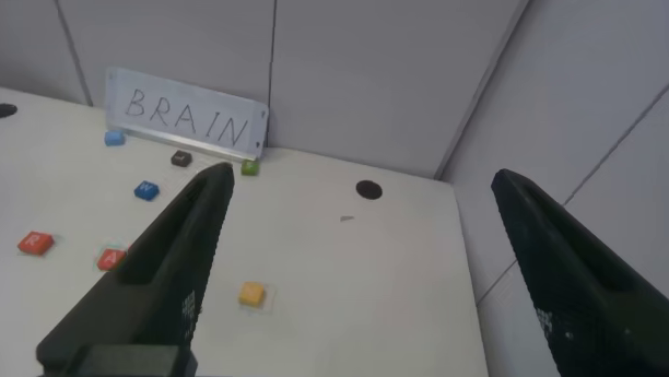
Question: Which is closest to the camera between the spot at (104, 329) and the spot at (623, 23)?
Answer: The spot at (104, 329) is closer to the camera.

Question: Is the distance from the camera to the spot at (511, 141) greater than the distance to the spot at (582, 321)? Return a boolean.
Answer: True

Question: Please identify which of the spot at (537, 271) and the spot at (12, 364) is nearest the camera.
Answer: The spot at (537, 271) is closer.

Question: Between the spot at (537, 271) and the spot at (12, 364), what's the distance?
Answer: Looks like 589 mm.

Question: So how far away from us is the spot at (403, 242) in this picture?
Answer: The spot at (403, 242) sits about 680 mm away.

